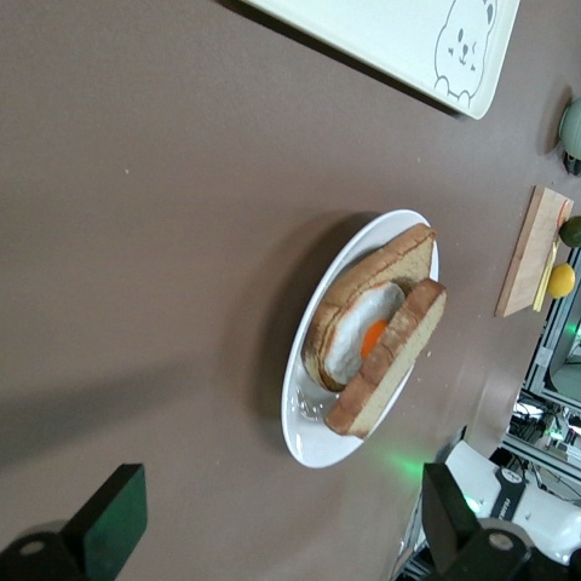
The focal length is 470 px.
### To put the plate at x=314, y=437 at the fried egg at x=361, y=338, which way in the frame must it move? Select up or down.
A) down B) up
B

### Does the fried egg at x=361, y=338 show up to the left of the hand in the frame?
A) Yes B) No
B

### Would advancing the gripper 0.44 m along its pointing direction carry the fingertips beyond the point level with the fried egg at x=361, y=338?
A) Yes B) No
A

